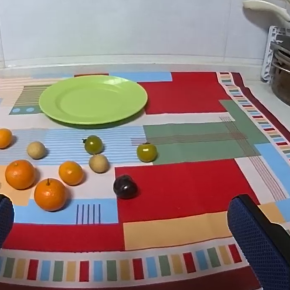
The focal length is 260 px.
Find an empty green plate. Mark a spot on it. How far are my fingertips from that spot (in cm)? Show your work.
Where the fingertips would meet: pixel (122, 189), depth ≈ 12.9 cm
Empty green plate: pixel (92, 101), depth ≈ 53.9 cm
Forward = object depth - fingertip depth = 53.9 - 12.9 = 41.0 cm
Right of the fingertips ≈ -6.0 cm
Down from the fingertips ≈ -7.2 cm
Straight-line distance = sqrt(forward^2 + right^2 + down^2) = sqrt(41.0^2 + (-6.0)^2 + (-7.2)^2) = 42.1 cm
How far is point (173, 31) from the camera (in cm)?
61.5
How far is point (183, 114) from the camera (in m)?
0.502
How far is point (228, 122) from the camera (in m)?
0.474
